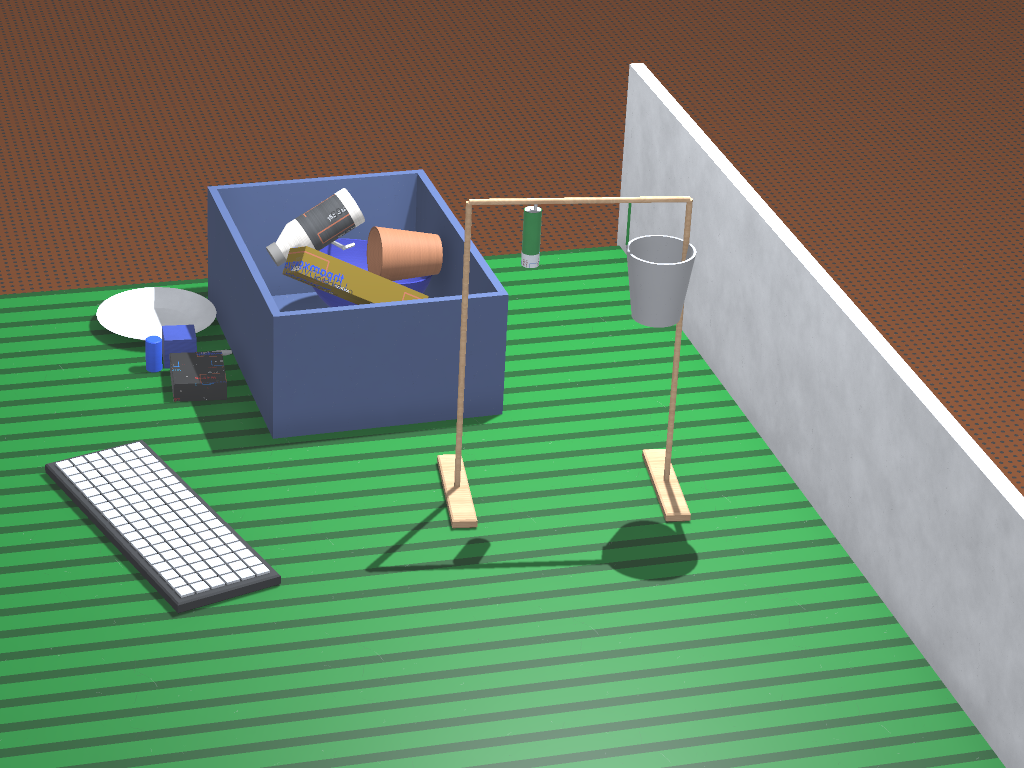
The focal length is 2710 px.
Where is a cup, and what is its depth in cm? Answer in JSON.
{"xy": [403, 253], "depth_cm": 356.3}
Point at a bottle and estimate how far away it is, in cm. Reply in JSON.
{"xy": [318, 226], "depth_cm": 356.0}
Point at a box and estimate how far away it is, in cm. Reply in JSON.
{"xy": [343, 278], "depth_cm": 343.0}
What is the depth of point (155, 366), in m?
3.52
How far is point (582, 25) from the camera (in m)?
6.56
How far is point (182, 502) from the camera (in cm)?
320.9
